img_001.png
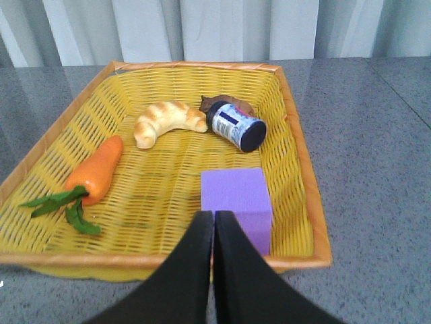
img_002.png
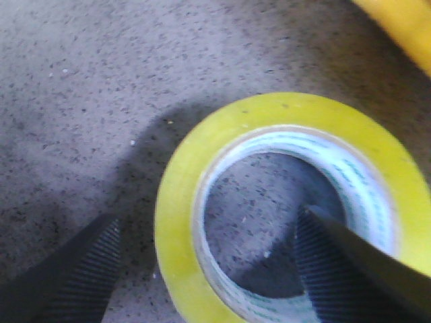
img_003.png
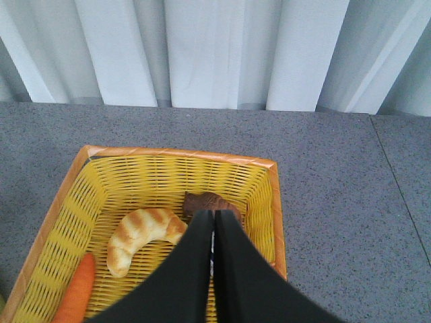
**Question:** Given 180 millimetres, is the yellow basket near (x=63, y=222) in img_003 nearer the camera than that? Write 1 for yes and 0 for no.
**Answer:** 0

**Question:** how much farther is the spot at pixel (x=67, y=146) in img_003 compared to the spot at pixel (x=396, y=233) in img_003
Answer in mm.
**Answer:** The spot at pixel (x=67, y=146) in img_003 is farther by 76 millimetres.

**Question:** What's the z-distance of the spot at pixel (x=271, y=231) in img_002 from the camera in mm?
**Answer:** Looks like 182 millimetres.

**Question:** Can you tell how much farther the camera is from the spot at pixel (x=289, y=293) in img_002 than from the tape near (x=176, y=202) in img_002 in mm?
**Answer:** Looks like 38 millimetres.

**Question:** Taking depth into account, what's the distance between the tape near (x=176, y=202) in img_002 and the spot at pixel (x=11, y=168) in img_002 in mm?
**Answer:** It's about 121 millimetres.

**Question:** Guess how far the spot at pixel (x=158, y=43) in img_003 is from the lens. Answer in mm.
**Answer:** Looks like 559 millimetres.

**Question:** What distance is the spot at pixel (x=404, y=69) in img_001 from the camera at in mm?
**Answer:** I'd say 664 millimetres.

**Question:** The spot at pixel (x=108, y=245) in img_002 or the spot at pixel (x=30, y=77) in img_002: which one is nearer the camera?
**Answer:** The spot at pixel (x=108, y=245) in img_002 is in front.

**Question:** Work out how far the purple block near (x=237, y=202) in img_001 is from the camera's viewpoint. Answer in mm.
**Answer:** Depth: 289 millimetres.

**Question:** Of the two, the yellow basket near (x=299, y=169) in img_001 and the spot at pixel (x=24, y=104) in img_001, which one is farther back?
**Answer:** That's the spot at pixel (x=24, y=104) in img_001.

